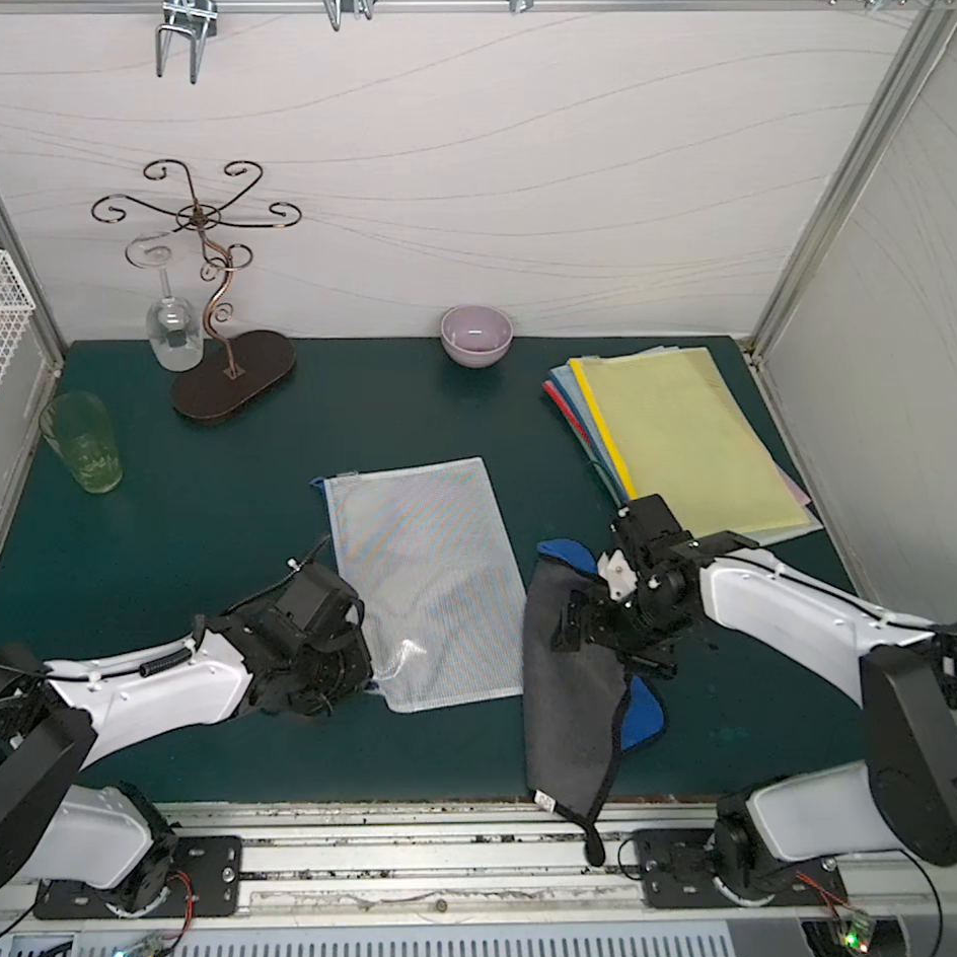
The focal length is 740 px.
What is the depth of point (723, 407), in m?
1.162
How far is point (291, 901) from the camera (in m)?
0.737
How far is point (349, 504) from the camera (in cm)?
105.3
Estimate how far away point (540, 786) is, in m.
0.793
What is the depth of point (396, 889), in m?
0.745
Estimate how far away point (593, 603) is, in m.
0.818
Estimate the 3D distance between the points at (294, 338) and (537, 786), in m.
0.772
